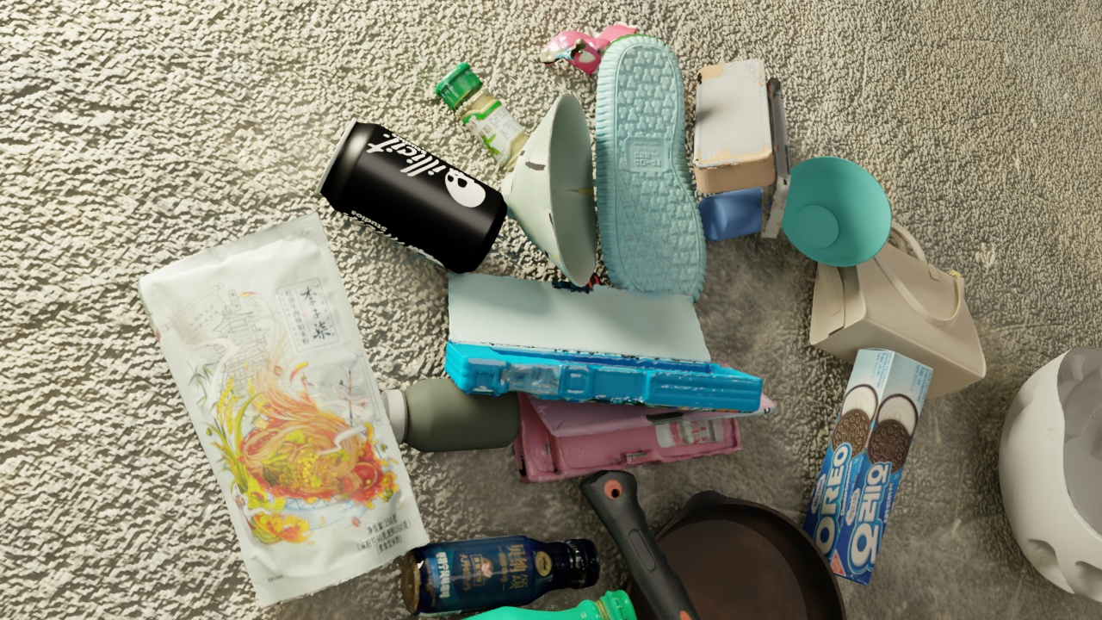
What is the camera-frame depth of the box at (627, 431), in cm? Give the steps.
Edge pixels: (519, 405), (775, 408)
Physical size parallel to the image plane ~ 22.9 cm
Apparent size = sqrt((775 - 519)**2 + (408 - 405)**2) = 256 px
Focal length ~ 790 px
Distance from the camera = focal length * physical size / apparent size = 790 * 22.9 / 256 = 70.7 cm
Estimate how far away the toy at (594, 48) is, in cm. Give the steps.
Edge pixels: (545, 45), (637, 32)
Physical size parallel to the image plane ~ 9.5 cm
Apparent size = sqrt((637 - 545)**2 + (45 - 32)**2) = 93 px
Distance from the camera = focal length * physical size / apparent size = 790 * 9.5 / 93 = 80.7 cm
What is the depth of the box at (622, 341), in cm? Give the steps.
Edge pixels: (445, 357), (762, 381)
Physical size parallel to the image plane ~ 27.0 cm
Apparent size = sqrt((762 - 445)**2 + (381 - 357)**2) = 318 px
Distance from the camera = focal length * physical size / apparent size = 790 * 27.0 / 318 = 67.1 cm
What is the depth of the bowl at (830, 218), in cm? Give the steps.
Edge pixels: (838, 157), (838, 267)
Physical size parallel to the image plane ~ 11.5 cm
Apparent size = 267 - 157 = 110 px
Distance from the camera = focal length * physical size / apparent size = 790 * 11.5 / 110 = 82.6 cm
